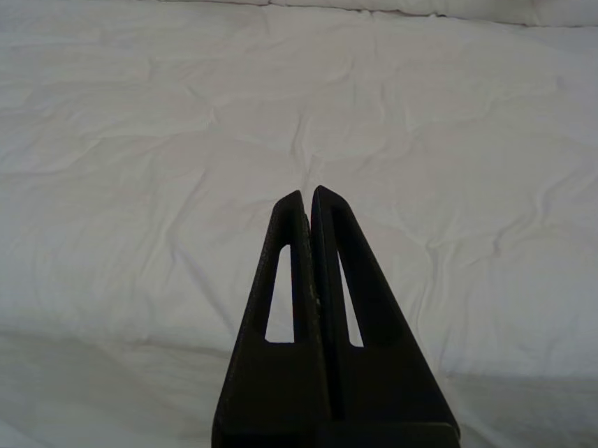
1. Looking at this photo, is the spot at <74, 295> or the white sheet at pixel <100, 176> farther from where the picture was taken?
the white sheet at pixel <100, 176>
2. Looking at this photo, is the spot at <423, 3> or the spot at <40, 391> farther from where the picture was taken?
the spot at <423, 3>
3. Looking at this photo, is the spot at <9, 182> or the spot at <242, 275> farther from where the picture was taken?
the spot at <9, 182>
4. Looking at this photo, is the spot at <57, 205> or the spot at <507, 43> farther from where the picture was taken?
the spot at <507, 43>
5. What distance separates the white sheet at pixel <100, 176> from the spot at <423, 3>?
about 0.932 meters
